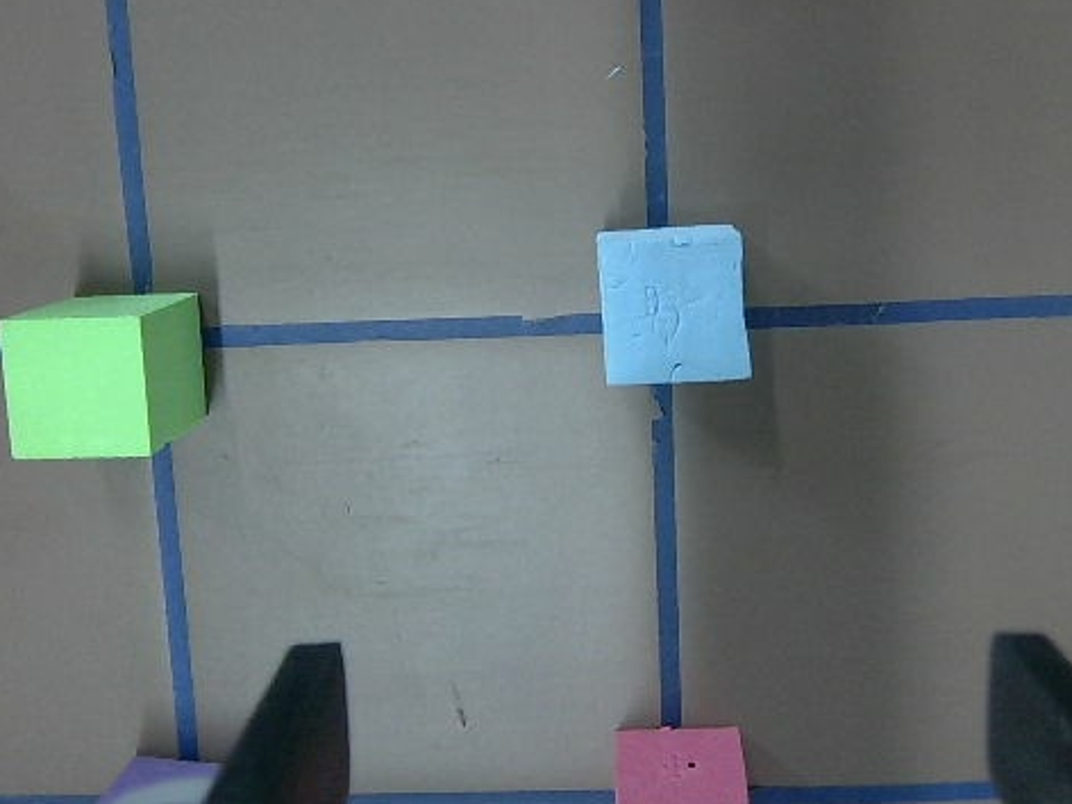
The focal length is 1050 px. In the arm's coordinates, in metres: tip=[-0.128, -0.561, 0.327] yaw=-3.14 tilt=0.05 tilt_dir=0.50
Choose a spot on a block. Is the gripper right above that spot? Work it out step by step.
Block: pixel (101, 371)
Where the gripper would land: (636, 337)
Error right in the image ≈ -0.223 m
Error up in the image ≈ -0.014 m
Image right, in the arm's axes = (cos(yaw), sin(yaw)) = (cos(-3.14), sin(-3.14)) = (-1.000, -0.002)
Image up, in the arm's axes = (-sin(yaw), cos(yaw)) = (0.002, -1.000)
Move = error right · image right + error up · image up = -0.223 · (-1.000, -0.002) + (-0.014) · (0.002, -1.000) = (0.223, 0.014) m
New position = tip + move = (-0.128, -0.561) + (0.223, 0.014) = (0.095, -0.547) m
Length of the move = √(0.223² + 0.014²) = 0.223 m
Lined up (within 0.02 m)? 0.223 ≥ 0.02, so no
